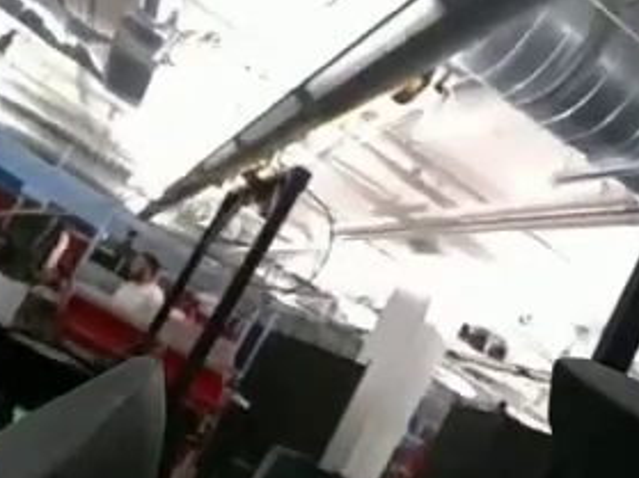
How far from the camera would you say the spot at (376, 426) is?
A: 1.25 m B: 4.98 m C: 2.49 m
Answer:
B
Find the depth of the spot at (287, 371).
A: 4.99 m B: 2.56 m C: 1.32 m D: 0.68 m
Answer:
A
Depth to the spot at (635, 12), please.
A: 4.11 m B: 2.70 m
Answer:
B
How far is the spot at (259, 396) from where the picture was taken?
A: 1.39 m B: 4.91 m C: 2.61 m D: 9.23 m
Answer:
B
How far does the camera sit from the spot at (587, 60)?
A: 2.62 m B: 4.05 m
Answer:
A
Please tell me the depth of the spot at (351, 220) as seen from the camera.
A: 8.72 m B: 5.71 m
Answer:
B
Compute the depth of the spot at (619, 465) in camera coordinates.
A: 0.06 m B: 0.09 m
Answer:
B
